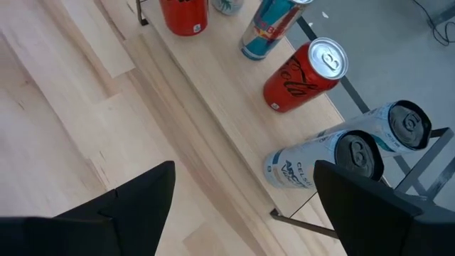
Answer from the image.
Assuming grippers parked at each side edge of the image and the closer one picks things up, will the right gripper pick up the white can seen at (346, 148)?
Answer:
yes
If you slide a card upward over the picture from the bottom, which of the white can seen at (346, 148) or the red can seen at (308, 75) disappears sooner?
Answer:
the white can
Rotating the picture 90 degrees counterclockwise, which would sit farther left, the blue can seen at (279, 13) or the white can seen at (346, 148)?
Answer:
the blue can
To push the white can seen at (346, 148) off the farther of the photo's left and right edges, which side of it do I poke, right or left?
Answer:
right
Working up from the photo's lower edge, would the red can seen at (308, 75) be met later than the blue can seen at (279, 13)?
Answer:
no
